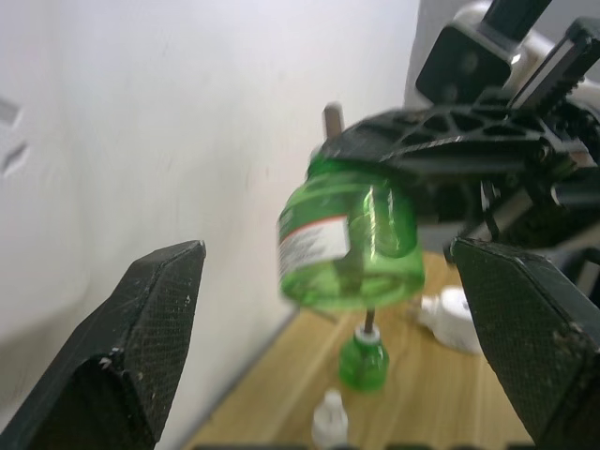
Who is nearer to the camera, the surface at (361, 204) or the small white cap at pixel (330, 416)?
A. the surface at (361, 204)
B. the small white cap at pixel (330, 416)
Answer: A.
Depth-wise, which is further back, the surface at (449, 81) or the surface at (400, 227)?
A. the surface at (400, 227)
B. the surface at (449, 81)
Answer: B.
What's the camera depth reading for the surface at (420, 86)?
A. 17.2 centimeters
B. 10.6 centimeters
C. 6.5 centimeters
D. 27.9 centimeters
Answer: A.
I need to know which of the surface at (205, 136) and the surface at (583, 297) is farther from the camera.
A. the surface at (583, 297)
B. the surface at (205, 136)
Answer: B.
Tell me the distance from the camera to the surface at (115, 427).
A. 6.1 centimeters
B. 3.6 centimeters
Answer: A.
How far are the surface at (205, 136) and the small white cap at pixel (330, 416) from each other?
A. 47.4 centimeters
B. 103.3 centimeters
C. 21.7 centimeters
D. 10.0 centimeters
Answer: C.
